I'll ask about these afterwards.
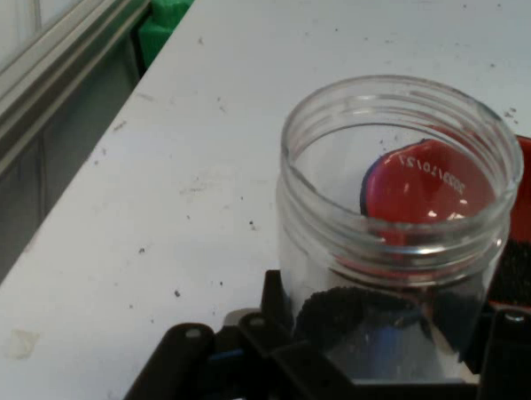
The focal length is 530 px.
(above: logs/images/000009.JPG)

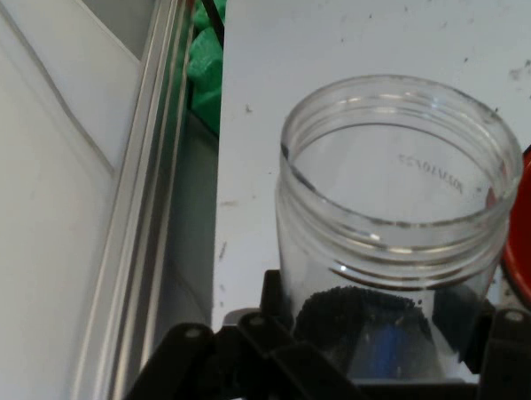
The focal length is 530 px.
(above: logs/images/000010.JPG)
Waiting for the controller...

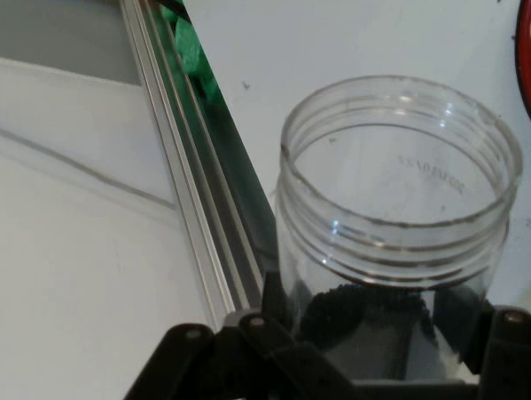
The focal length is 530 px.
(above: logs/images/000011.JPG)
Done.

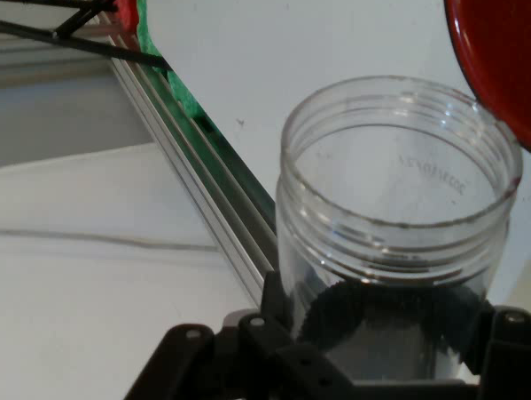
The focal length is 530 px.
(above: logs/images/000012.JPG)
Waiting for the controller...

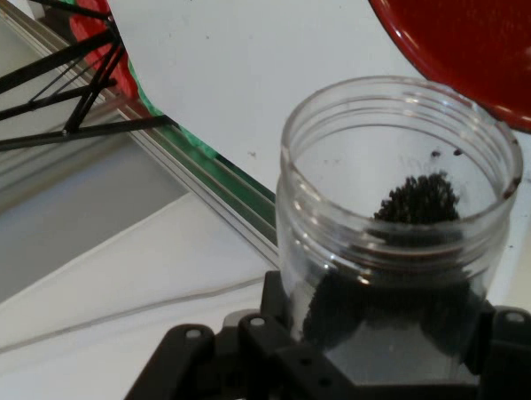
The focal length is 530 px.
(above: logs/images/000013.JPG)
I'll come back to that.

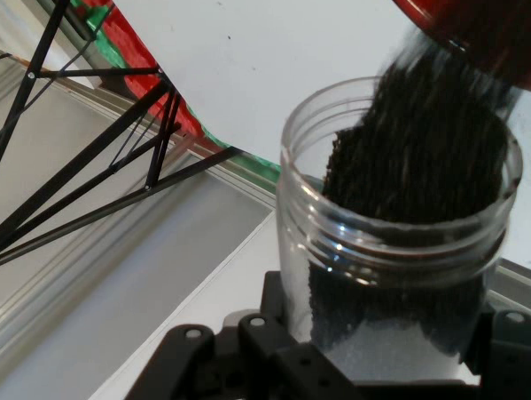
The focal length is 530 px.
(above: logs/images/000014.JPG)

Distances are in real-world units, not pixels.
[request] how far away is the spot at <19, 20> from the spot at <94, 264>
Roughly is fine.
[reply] Approx. 70 cm.
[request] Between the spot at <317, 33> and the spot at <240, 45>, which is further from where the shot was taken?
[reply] The spot at <240, 45>.
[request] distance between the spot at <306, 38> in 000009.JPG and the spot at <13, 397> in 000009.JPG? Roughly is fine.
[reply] Approx. 47 cm.
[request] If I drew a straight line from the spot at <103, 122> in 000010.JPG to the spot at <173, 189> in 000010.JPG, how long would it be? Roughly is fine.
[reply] Approx. 15 cm.
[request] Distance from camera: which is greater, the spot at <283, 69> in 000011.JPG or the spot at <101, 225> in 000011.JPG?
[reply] The spot at <101, 225> in 000011.JPG.
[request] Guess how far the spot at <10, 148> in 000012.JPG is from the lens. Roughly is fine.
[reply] Approx. 84 cm.
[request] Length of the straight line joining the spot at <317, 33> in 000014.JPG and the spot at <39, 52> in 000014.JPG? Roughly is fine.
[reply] Approx. 58 cm.
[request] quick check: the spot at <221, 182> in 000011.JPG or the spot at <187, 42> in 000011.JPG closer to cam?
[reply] The spot at <221, 182> in 000011.JPG.
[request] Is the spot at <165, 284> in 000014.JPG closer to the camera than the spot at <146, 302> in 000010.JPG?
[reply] No.
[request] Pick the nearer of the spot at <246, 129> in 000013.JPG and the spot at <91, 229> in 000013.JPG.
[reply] The spot at <246, 129> in 000013.JPG.
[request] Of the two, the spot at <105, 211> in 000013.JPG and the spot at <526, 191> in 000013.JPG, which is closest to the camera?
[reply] The spot at <526, 191> in 000013.JPG.
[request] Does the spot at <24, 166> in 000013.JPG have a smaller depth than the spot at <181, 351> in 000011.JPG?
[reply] No.
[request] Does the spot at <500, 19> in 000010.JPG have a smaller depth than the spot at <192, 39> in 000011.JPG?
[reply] Yes.
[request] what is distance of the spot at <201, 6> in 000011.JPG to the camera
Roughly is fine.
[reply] Approx. 66 cm.
